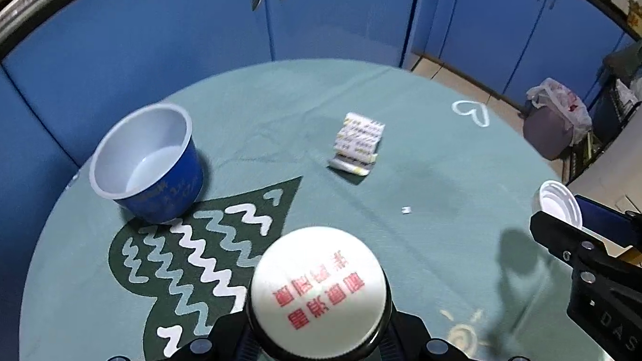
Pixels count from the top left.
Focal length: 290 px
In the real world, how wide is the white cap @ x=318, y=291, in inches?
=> Approximately 1.6 inches.
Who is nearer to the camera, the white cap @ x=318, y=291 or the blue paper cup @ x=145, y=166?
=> The white cap.
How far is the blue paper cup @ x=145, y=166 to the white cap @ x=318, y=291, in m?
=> Approximately 0.210 metres.
